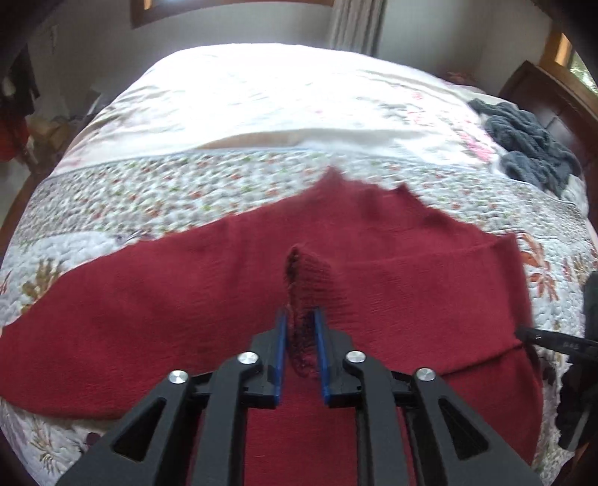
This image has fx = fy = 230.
the surface at (440, 83) to the surface at (391, 361) depth separation = 20.9 inches
depth difference (the surface at (280, 136) farther than the surface at (120, 225)) = 4.8 inches
the surface at (227, 275) distance from lens = 8.0 inches
measured depth of the surface at (257, 426) = 5.4 inches
